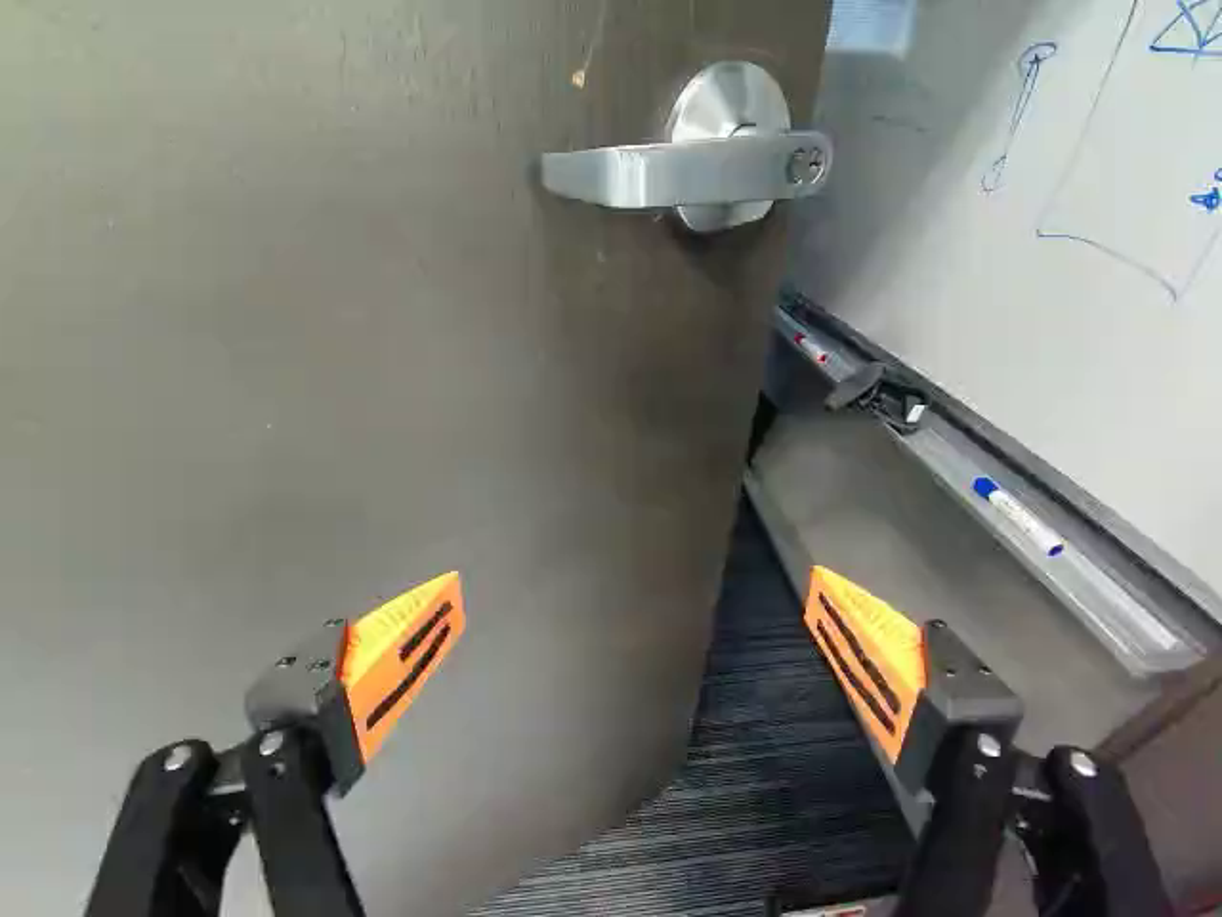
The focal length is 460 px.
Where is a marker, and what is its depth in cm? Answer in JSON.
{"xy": [1045, 539], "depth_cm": 47.6}
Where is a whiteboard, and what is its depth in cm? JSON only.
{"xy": [1012, 228], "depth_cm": 52.6}
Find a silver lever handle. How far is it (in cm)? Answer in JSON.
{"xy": [732, 157], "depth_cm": 20.3}
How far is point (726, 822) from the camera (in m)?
0.84
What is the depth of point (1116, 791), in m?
0.09
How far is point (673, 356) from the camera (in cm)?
33.5
